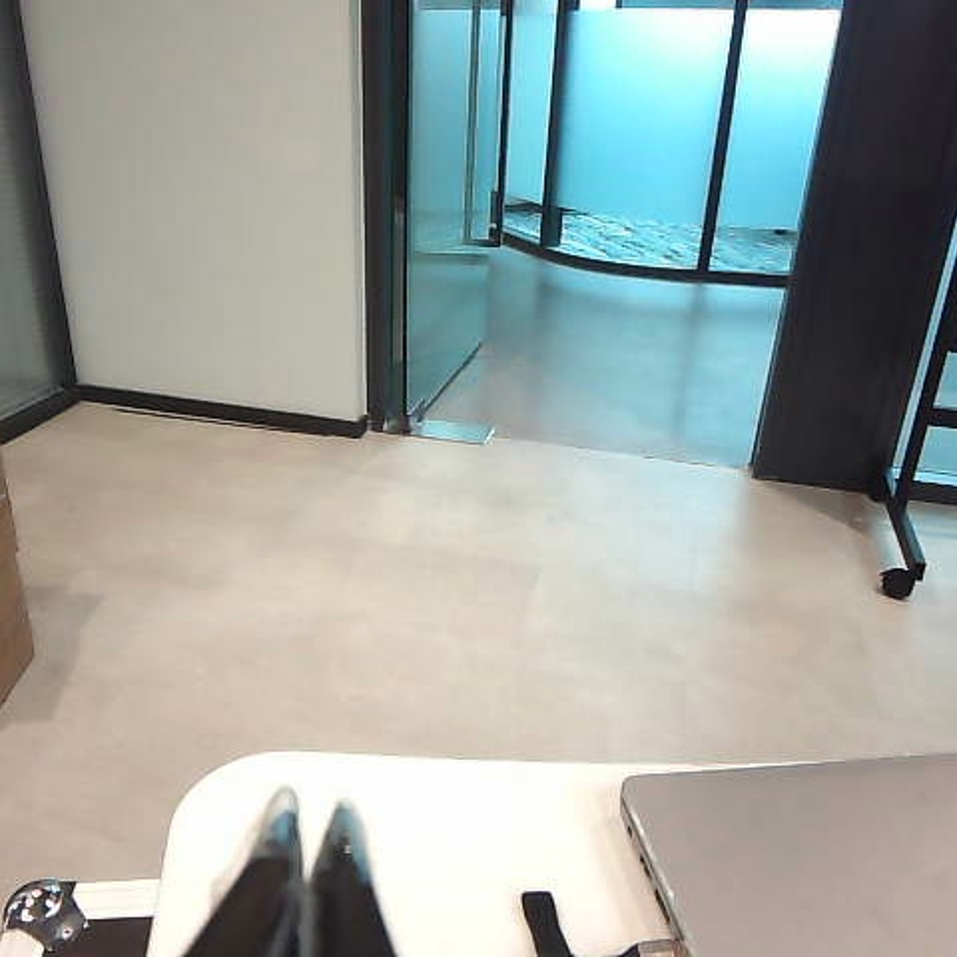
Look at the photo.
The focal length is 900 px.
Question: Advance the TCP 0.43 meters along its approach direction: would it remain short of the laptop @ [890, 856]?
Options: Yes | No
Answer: No

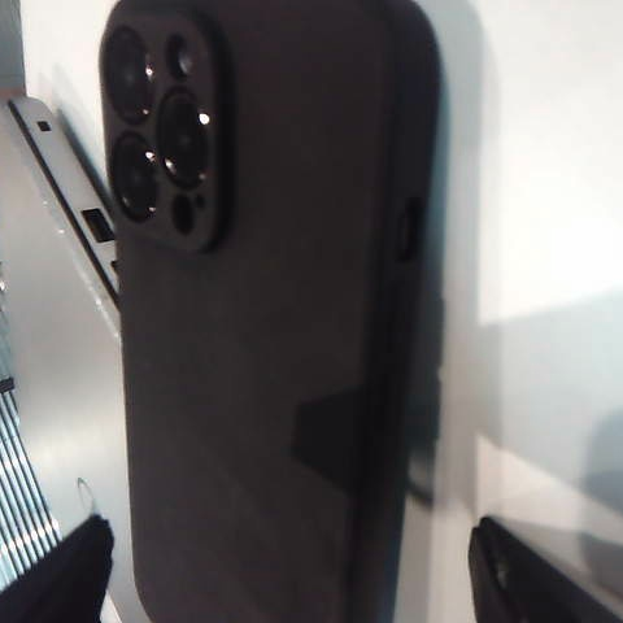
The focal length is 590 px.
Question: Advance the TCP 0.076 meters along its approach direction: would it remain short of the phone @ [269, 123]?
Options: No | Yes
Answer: No

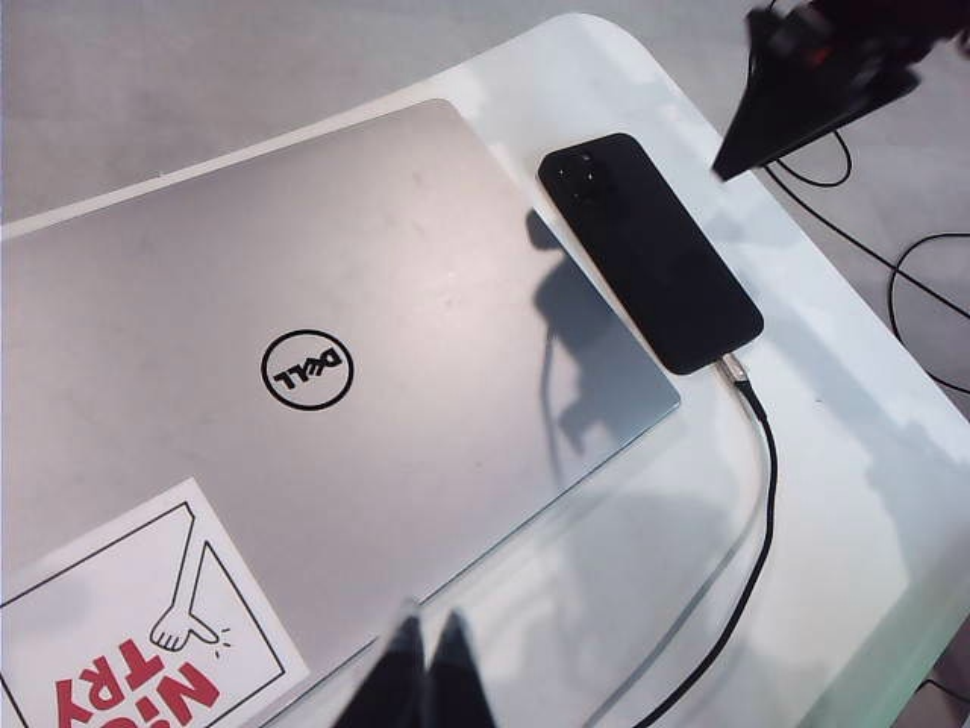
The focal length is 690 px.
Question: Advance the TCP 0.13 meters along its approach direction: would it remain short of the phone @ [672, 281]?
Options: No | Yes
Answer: Yes

